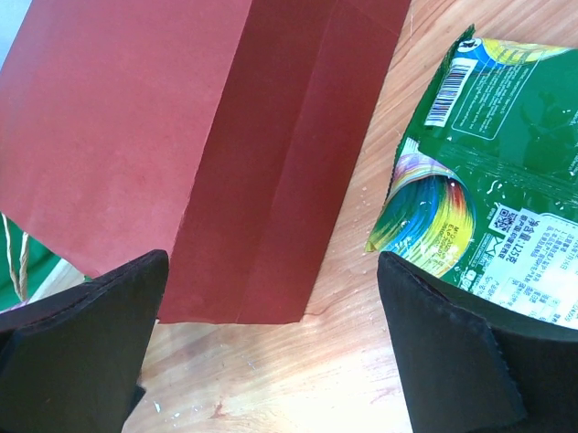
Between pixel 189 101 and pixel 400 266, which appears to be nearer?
pixel 400 266

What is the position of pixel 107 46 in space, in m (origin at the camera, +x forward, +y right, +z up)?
(0.212, -0.110, 0.103)

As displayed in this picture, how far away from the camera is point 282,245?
0.765ft

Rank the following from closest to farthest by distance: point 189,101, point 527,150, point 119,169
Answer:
point 527,150 < point 189,101 < point 119,169

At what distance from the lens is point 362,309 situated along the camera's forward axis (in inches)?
9.47

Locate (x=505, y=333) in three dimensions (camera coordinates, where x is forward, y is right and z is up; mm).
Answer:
(65, 40, -22)

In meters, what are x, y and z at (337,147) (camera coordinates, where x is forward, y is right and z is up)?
(0.231, 0.031, 0.045)

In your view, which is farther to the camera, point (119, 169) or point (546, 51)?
point (119, 169)

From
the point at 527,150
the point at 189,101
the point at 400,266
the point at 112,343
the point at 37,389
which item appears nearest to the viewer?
the point at 37,389

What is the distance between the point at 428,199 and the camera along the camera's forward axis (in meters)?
0.181

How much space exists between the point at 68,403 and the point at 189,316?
132 mm

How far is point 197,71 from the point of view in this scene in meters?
0.177

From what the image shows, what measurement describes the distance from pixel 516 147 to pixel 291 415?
242 millimetres

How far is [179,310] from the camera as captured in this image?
0.205m

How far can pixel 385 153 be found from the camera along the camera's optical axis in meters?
0.234

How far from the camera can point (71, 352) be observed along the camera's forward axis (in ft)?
0.273

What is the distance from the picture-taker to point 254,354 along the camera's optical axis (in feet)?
1.003

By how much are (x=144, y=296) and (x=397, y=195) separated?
138 mm

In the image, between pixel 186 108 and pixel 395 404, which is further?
pixel 395 404

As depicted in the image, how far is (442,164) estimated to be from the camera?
0.177 m

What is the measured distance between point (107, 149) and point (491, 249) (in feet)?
0.704

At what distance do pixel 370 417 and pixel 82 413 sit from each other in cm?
19.7
